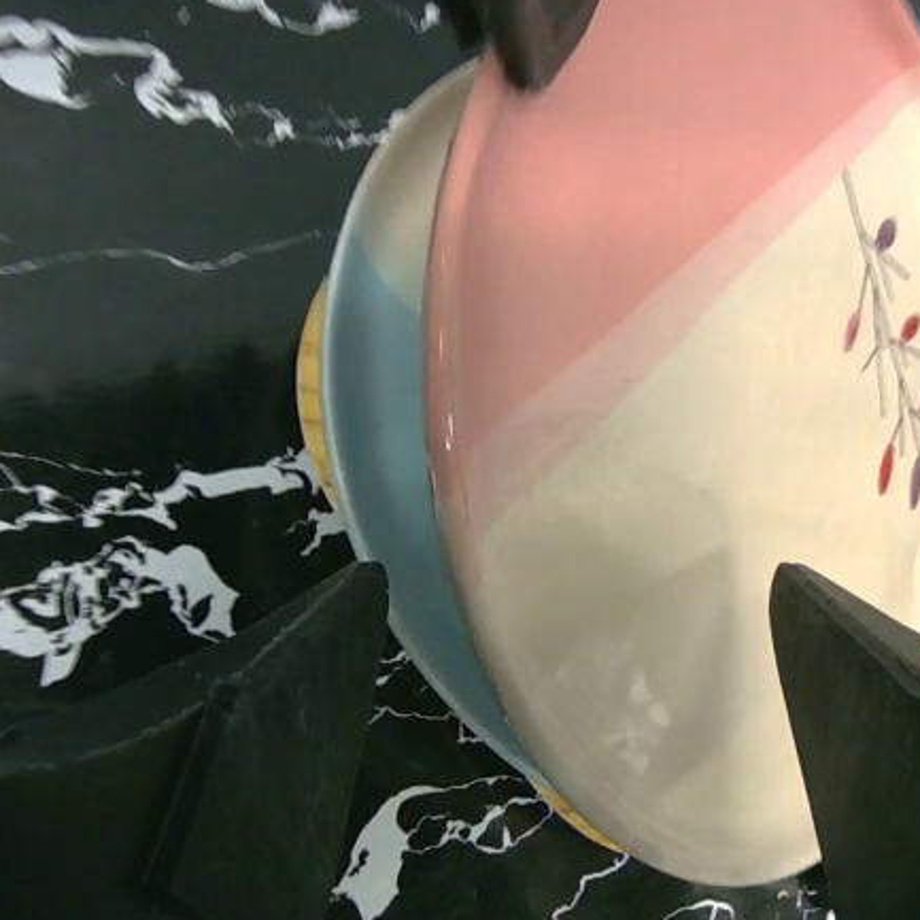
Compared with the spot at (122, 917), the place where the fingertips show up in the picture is higher.
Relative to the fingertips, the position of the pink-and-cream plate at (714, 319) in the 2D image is higher.
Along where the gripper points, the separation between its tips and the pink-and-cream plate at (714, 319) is 0.046 m.
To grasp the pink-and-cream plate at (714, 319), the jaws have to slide right.
